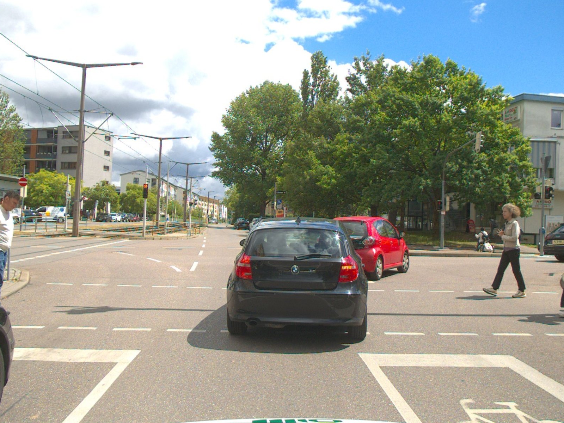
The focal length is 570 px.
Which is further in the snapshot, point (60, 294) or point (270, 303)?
point (60, 294)

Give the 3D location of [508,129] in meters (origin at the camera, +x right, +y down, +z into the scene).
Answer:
(15.55, -5.35, 39.45)

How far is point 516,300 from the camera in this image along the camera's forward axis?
10363mm

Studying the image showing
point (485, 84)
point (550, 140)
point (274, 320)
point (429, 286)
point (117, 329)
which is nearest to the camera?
point (274, 320)

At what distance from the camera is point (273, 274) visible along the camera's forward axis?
6.33 metres

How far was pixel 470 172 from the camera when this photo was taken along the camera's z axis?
34.6 metres

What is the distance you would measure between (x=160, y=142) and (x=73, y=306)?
5520cm

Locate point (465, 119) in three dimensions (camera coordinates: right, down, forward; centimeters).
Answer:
(1170, -561, 3661)

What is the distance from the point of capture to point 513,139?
128 ft

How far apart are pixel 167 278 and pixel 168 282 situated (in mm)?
645

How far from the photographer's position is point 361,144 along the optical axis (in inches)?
1808

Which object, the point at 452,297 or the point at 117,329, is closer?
the point at 117,329

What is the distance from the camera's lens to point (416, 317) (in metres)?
8.40

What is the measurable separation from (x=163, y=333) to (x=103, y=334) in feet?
2.35

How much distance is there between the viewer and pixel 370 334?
22.7ft

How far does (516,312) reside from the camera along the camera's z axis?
29.5ft

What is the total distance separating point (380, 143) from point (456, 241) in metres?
8.44

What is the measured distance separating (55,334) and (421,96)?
3700 centimetres

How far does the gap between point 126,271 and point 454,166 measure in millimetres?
25711

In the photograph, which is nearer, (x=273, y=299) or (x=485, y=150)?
(x=273, y=299)

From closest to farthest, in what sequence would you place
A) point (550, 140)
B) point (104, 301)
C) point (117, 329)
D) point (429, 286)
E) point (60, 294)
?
point (117, 329) < point (104, 301) < point (60, 294) < point (429, 286) < point (550, 140)

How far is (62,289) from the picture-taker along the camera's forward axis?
10504mm

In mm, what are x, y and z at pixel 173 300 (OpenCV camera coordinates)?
(-1843, 1451, 9649)
